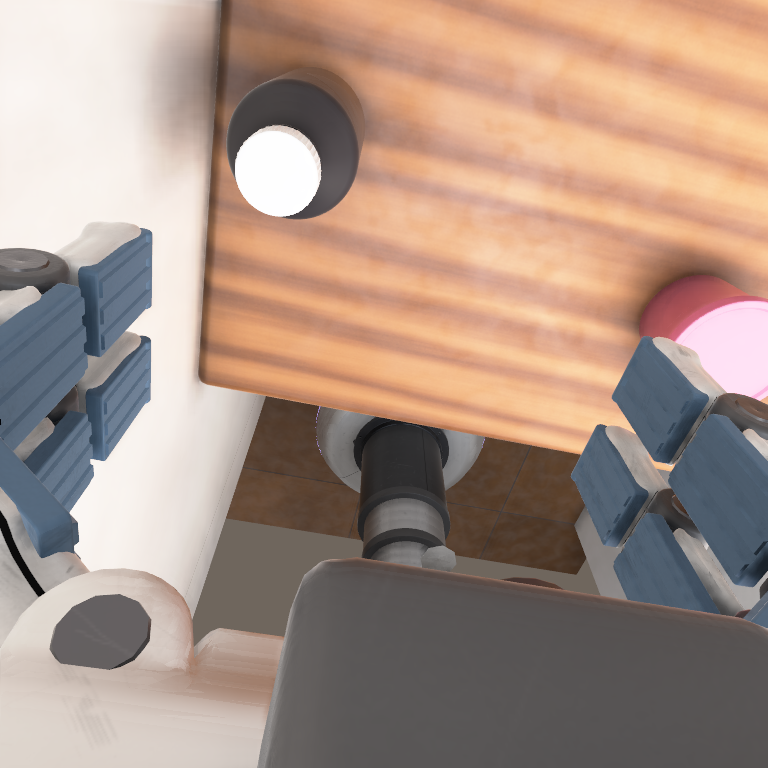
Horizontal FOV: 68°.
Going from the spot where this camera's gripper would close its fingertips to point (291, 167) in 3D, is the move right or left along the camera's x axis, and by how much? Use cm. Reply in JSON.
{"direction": "left", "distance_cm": 4.2}

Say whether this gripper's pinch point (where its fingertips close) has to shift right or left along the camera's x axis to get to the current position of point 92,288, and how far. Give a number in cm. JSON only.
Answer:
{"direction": "left", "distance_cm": 5.6}

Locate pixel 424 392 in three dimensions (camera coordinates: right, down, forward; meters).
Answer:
(0.036, 0.008, 0.508)

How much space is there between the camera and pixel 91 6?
208mm

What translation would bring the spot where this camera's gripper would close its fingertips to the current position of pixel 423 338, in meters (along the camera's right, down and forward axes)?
(0.032, -0.034, 0.330)

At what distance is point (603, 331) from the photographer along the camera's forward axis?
1.560 feet

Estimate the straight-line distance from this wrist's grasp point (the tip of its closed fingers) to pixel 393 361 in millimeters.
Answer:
342

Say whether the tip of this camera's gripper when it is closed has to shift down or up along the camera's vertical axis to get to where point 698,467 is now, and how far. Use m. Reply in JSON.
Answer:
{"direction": "down", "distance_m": 0.021}

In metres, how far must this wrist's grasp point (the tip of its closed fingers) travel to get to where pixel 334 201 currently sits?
0.187

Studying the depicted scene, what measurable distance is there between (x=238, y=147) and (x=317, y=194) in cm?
4.5

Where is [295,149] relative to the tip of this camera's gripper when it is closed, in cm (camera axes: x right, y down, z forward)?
(-4.0, -9.8, 10.2)

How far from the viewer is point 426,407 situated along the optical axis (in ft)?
1.694

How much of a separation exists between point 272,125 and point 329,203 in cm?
5.5

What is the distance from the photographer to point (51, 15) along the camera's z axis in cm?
18.4

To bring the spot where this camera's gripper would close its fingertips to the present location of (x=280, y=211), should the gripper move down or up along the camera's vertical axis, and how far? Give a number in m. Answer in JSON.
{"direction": "up", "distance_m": 0.076}

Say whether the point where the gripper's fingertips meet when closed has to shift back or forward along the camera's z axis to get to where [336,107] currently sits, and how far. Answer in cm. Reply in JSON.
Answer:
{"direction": "forward", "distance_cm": 13.7}

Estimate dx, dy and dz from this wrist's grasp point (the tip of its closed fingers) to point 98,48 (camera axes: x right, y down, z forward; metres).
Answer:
(-0.110, -0.124, 0.069)

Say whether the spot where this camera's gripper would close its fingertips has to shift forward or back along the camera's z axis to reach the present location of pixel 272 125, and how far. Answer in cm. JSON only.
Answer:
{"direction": "forward", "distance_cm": 11.3}

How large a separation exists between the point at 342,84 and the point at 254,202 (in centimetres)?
13.8

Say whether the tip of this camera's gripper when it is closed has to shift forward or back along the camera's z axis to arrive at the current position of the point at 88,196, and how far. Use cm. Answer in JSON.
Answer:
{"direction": "forward", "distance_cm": 8.5}
